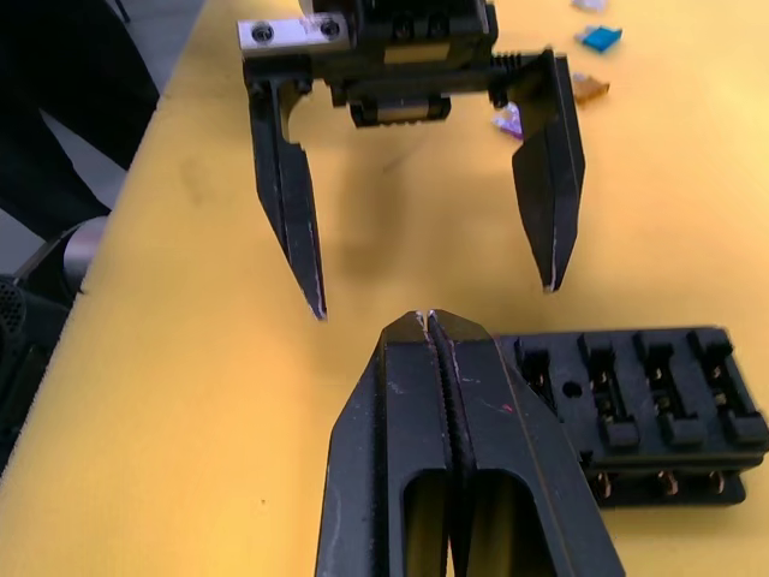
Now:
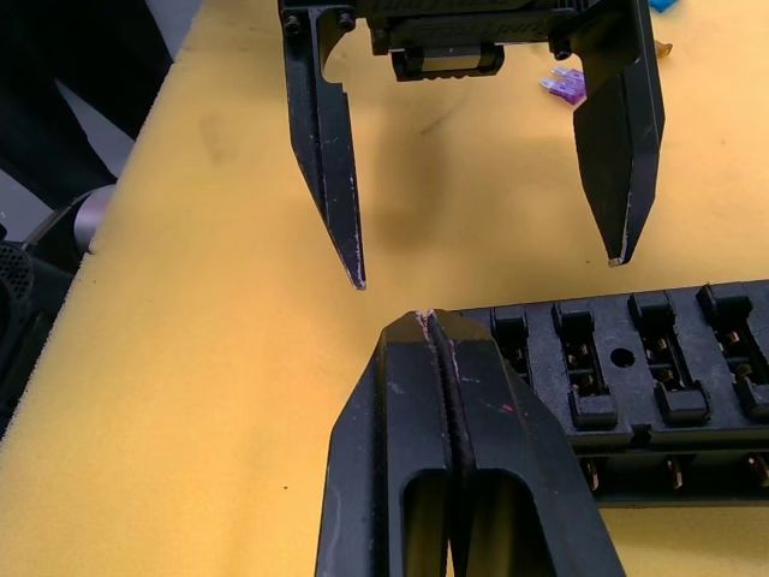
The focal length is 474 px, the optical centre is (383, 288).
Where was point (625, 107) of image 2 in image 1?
[548, 156]
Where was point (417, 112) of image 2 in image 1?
[379, 152]
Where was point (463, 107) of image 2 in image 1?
[421, 146]
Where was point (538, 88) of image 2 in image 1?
[490, 126]
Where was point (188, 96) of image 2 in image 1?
[169, 142]
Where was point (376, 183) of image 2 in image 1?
[342, 220]
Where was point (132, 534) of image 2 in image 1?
[126, 549]
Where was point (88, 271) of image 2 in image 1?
[80, 310]
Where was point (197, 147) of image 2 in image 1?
[178, 190]
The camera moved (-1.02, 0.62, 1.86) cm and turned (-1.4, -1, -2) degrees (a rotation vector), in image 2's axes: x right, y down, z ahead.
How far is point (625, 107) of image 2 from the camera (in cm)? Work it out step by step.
Match in image 1: (548, 156)
Lens distortion: small
Corrected for the turn = (548, 156) rotated by (1.4, 1, 2) degrees = (563, 149)
Disparity in x = 563 − 625 = -62 px
Pixels from centre = 563 − 383 = 180 px
Depth = (focal length × move right − pixels from centre × move ahead) / disparity = (474 × (-1.02) − 180 × 1.86) / (-62) = (-483.48 − 334.8) / (-62) = -818.28 / (-62) = 13.2 cm
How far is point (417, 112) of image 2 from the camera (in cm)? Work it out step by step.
Match in image 1: (379, 152)
Lens distortion: small
Corrected for the turn = (379, 152) rotated by (1.4, 1, 2) degrees = (392, 139)
Disparity in y = 139 − 112 = 27 px
Pixels from centre = 139 − 288 = -149 px
Depth = (focal length × move down − pixels from centre × move ahead) / disparity = (474 × 0.62 − (-149) × 1.86) / 27 = (293.88 − (-277.14)) / 27 = 571.02 / 27 = 21.1 cm
